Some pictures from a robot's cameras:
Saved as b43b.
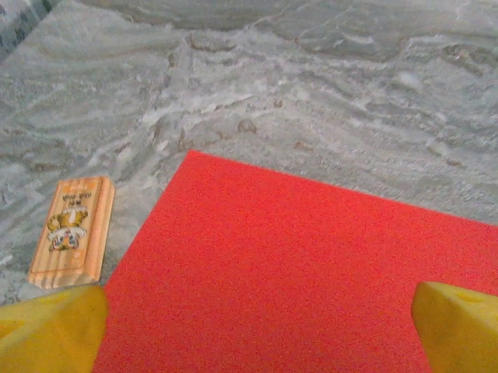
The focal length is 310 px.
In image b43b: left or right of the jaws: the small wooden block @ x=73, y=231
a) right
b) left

b

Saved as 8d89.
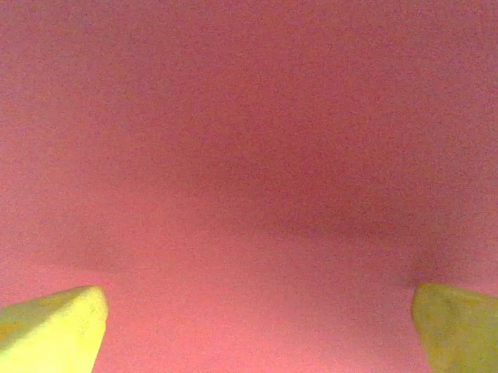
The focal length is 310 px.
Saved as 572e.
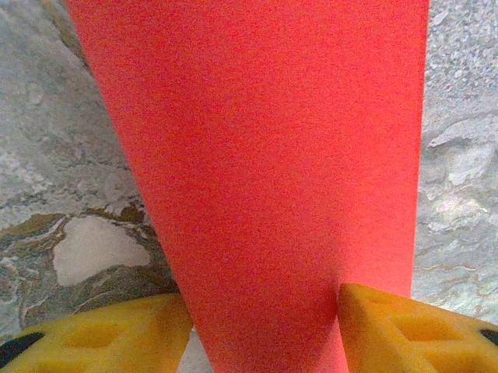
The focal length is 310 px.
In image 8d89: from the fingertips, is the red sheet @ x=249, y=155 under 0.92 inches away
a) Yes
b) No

b

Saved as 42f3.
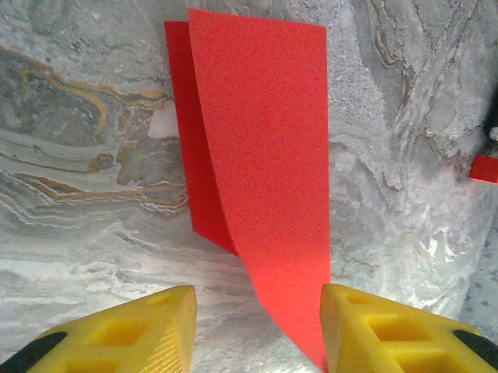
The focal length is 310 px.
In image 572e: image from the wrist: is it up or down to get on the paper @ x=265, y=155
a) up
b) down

a

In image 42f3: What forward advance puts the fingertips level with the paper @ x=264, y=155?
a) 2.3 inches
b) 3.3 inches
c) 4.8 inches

b

